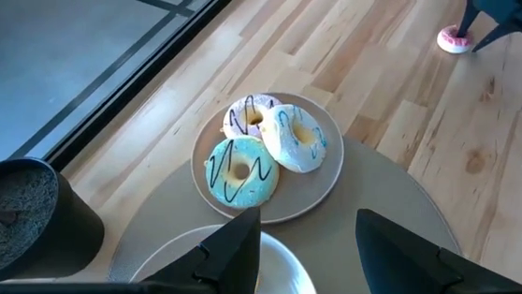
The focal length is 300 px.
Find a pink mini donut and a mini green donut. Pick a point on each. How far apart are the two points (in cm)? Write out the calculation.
Pink mini donut: pixel (456, 45), depth ≈ 44.2 cm
Mini green donut: pixel (241, 167), depth ≈ 34.2 cm
Offset across the image ≈ 35.0 cm
Depth offset = 44.2 - 34.2 = 10.0 cm
Straight-line distance = sqrt(offset across the image^2 + depth offset^2) = sqrt(35.0^2 + 10.0^2) = 36.4 cm
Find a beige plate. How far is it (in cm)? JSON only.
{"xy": [301, 188], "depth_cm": 35.7}
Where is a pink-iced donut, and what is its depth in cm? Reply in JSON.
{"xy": [243, 117], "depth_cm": 38.4}
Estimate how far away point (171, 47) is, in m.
0.51
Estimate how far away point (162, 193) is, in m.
0.38
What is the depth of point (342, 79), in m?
0.45
